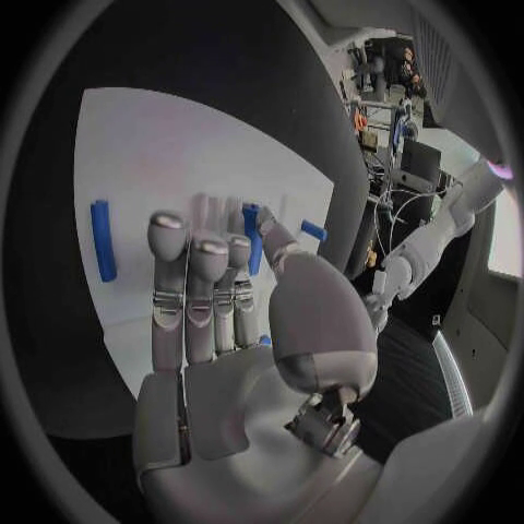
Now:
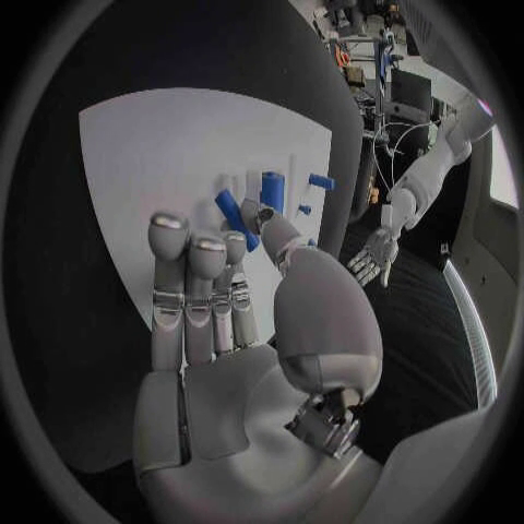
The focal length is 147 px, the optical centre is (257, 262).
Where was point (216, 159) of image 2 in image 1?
[202, 177]
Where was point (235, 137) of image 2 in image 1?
[226, 159]
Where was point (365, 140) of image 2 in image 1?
[369, 204]
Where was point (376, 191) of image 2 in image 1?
[373, 255]
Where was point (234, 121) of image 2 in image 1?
[228, 144]
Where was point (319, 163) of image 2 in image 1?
[316, 212]
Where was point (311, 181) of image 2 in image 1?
[304, 228]
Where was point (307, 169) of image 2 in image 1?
[300, 215]
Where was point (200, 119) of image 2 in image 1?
[193, 132]
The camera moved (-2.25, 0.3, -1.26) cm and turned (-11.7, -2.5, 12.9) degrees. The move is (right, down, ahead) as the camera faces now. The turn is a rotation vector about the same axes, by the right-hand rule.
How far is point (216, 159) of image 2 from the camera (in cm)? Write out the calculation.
Same point in image 1: (202, 177)
Lens distortion: too large to triangulate
Estimated depth ≈ 12.2 cm
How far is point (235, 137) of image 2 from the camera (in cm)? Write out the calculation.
Same point in image 1: (226, 159)
Lens distortion: too large to triangulate
Estimated depth ≈ 12.4 cm
